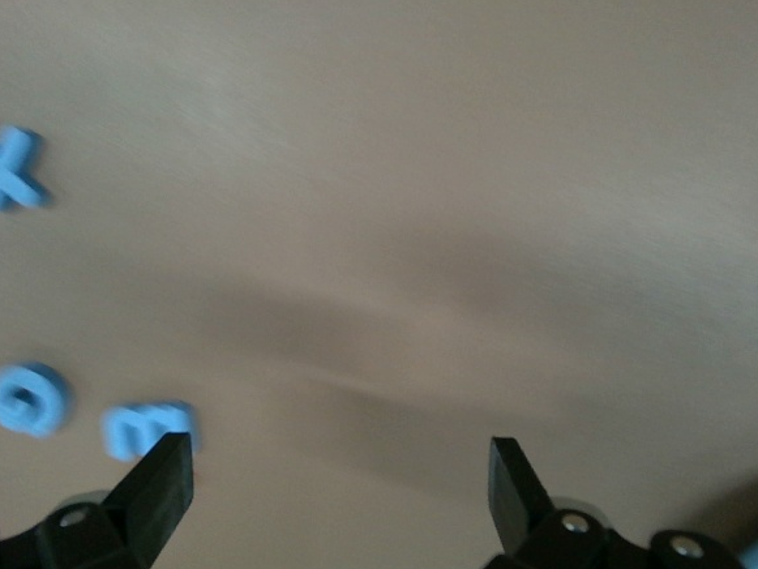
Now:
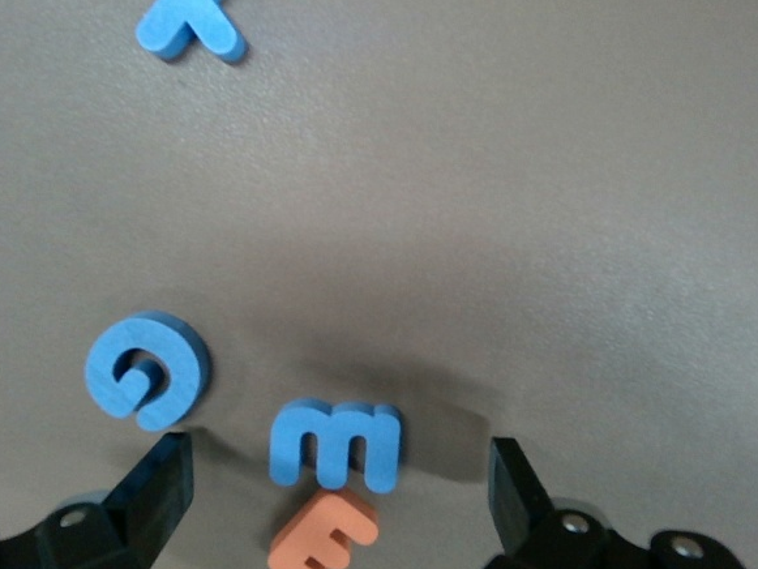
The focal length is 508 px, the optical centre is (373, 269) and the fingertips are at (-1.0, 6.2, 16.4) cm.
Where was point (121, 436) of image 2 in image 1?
[19, 444]
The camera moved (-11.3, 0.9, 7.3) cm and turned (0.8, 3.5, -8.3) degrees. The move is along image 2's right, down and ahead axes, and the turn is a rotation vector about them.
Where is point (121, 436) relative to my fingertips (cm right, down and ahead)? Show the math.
In image 1: (19, 444)
Lens distortion: small
Without the rotation = (19, 444) rotated by (-0.8, -3.5, 8.3) degrees = (-55, 402)
Parallax in x = -55 - 121 = -176 px
Pixels from centre = -55 - 373 = -428 px
Depth = (focal length × move right - pixels from centre × move ahead) / parallax = (508 × (-11.3) - (-428) × 7.3) / (-176) = (-5740.4 - (-3124.4)) / (-176) = -2616 / (-176) = 14.9 cm
Right of the camera = (x - centre x) × depth / focal length = (121 - 373) × 14.9 / 508 = -7.4 cm
Down from the camera = (y - centre y) × depth / focal length = (436 - 269) × 14.9 / 508 = 4.9 cm
From the fingertips = (right, down, depth) - fingertips = (-7.4, 4.9, 14.9) - (-1.0, 6.2, 16.4) = (-6.4, -1.3, -1.5) cm
Between the fingers? no
